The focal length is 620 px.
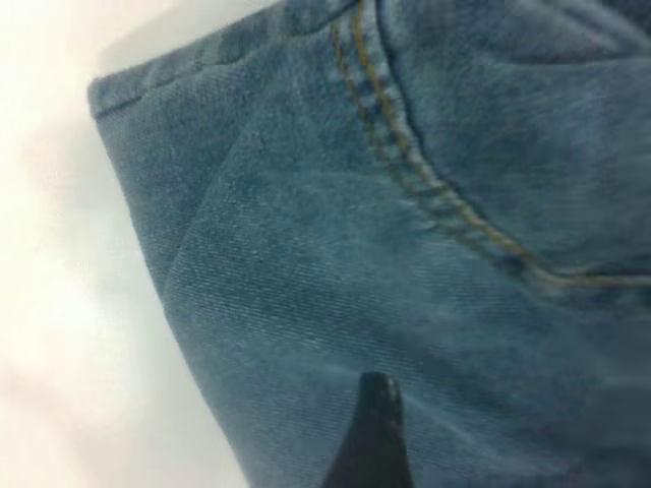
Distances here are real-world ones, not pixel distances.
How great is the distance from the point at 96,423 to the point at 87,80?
12.5 cm

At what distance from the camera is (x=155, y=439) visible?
0.754ft

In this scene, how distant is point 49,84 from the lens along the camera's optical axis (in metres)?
0.205

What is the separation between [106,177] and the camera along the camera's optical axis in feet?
0.681

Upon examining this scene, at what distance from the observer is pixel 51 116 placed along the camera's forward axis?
20.7 centimetres

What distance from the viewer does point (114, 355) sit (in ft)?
0.738

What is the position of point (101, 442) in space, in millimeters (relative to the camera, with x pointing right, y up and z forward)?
(-83, -73, 235)

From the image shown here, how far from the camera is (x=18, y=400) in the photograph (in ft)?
0.787

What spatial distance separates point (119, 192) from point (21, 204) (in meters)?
0.038

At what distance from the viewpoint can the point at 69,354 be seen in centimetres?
22.9

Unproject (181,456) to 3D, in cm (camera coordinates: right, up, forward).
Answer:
(-5.1, -7.6, 22.9)

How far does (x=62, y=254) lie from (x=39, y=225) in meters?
0.013

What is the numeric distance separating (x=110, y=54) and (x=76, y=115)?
0.078ft

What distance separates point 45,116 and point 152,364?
0.092 metres

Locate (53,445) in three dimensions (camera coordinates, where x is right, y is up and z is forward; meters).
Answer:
(-0.103, -0.076, 0.241)

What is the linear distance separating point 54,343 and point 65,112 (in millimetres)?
84

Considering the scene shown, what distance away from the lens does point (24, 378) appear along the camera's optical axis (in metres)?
0.236

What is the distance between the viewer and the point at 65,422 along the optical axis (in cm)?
23.7
